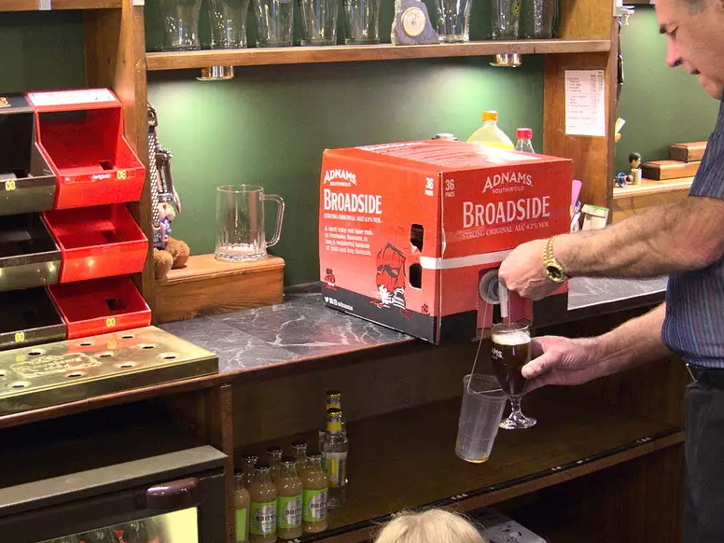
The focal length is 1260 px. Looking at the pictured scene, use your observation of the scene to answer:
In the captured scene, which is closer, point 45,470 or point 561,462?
point 45,470

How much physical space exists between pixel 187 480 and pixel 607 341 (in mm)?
1072

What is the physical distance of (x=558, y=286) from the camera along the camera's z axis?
2.73 meters

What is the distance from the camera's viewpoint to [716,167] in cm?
236

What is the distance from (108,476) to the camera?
88.5 inches

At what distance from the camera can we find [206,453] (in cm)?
236

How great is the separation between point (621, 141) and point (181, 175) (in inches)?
58.7

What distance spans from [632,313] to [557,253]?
0.77 meters

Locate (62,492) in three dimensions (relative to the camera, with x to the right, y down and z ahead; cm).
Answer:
(-52, 38, 218)

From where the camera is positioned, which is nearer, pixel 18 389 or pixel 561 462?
pixel 18 389

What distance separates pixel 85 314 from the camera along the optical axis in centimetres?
261

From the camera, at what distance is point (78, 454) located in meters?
2.38

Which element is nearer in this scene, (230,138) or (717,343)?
(717,343)

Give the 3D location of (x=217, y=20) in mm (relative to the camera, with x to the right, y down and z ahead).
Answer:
(-327, -571, 2879)

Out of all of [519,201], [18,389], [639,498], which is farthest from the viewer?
[639,498]

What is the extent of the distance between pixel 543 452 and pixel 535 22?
1162 millimetres

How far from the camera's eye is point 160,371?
91.9 inches

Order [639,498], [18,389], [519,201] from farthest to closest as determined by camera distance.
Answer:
[639,498]
[519,201]
[18,389]

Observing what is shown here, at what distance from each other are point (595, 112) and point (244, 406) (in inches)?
48.8

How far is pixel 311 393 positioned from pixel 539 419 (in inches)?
26.0

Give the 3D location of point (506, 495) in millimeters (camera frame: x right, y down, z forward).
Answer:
(339, 528, 2955)

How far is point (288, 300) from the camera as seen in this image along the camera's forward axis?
3.04 metres

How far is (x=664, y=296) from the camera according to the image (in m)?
3.04
